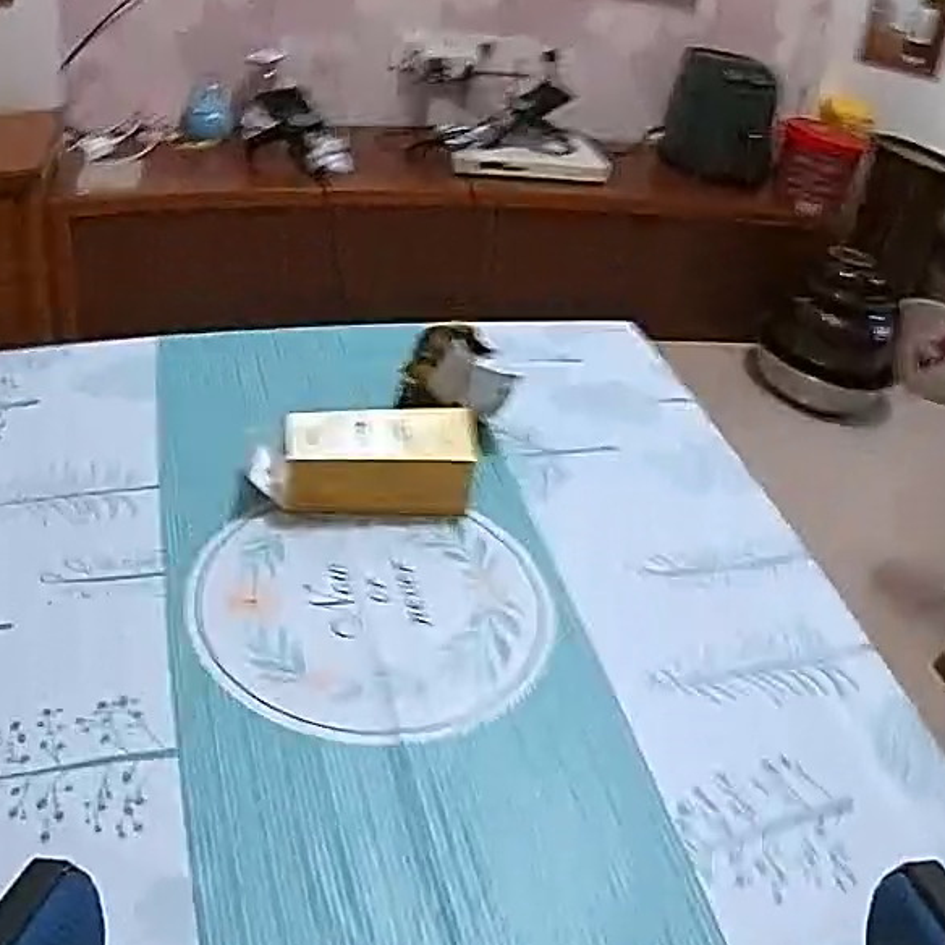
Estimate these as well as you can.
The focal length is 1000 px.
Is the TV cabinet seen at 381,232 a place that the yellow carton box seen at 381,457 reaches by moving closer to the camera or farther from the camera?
Farther.

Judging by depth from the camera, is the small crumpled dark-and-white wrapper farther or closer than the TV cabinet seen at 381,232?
Closer.

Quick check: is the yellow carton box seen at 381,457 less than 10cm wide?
Yes.

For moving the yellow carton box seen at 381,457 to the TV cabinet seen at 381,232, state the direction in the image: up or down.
Up.

